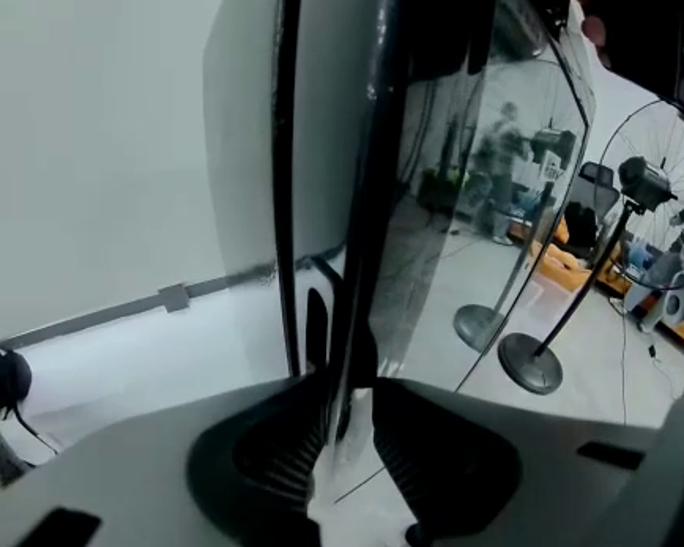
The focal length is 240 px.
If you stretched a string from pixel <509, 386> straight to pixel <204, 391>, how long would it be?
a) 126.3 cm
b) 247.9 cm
a) 126.3 cm
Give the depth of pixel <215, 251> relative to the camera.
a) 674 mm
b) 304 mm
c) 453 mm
a) 674 mm
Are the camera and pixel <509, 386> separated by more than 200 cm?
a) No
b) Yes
a) No
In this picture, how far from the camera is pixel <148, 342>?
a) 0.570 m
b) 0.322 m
a) 0.570 m
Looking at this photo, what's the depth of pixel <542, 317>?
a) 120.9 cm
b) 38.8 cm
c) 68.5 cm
a) 120.9 cm
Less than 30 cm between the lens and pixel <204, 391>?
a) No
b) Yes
a) No
